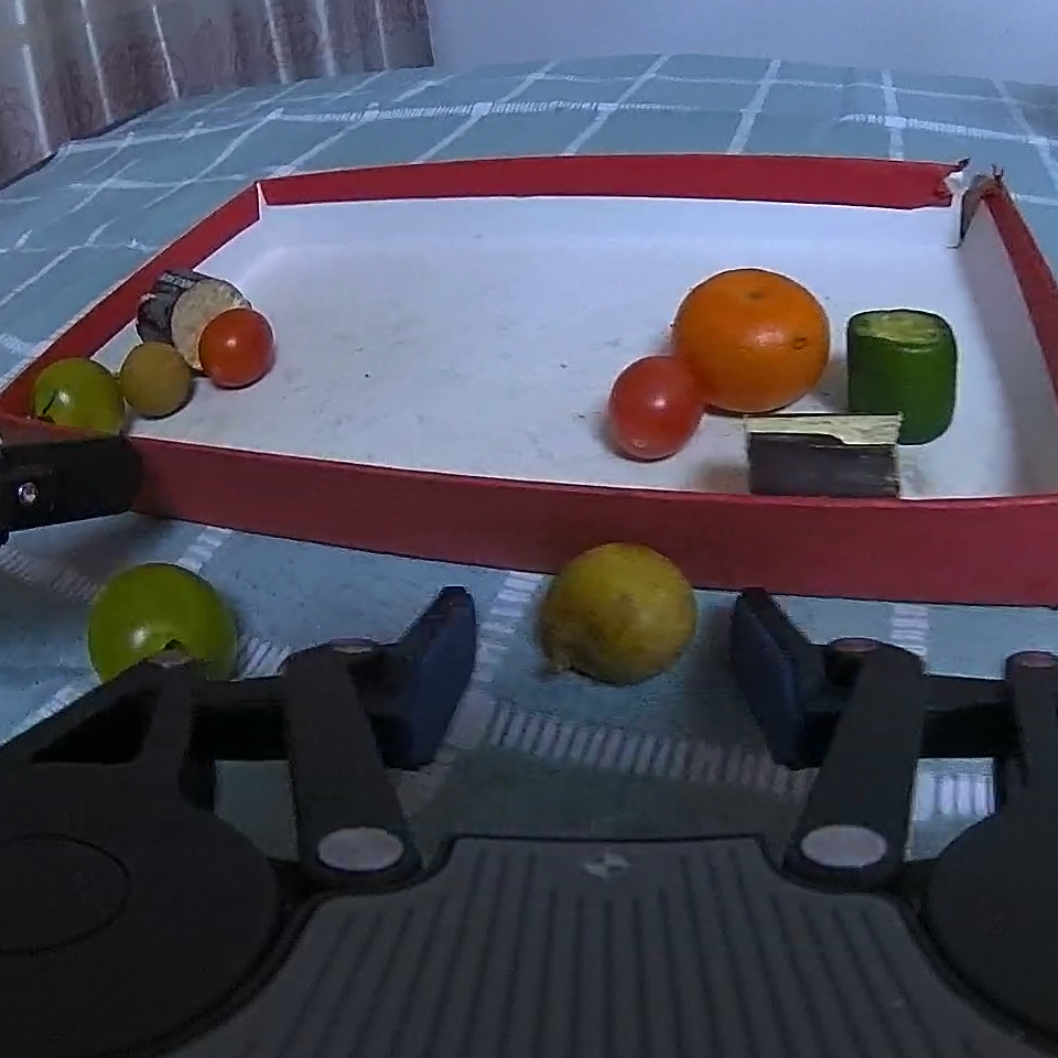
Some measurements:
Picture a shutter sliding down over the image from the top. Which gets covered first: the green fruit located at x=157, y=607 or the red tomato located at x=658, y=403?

The red tomato

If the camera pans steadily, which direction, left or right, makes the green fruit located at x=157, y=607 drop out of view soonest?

Right

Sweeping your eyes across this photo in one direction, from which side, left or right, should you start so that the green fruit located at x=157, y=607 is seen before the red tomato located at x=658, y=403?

Left

